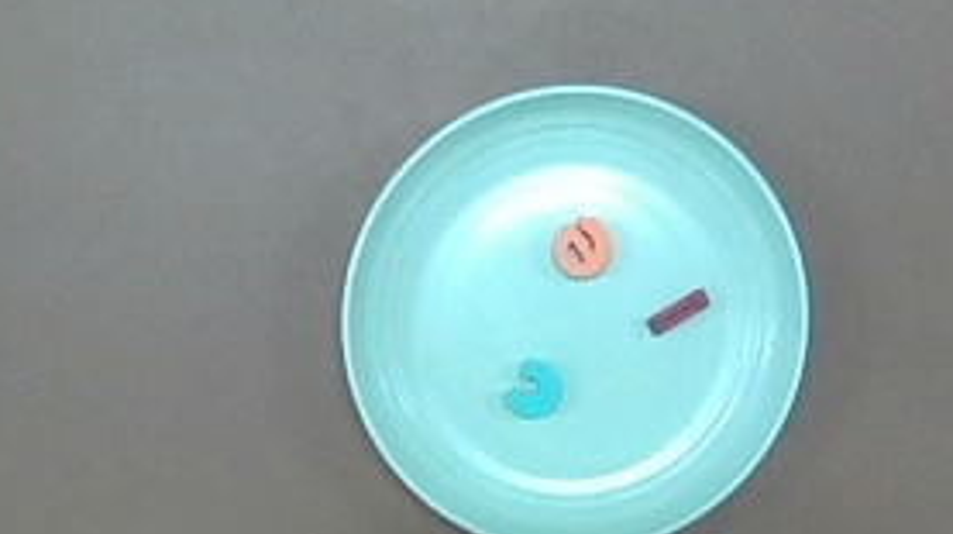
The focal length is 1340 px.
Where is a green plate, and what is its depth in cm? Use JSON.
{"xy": [579, 318], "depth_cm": 58.3}
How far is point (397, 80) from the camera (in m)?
0.570
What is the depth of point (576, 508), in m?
0.589
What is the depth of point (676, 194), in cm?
57.5
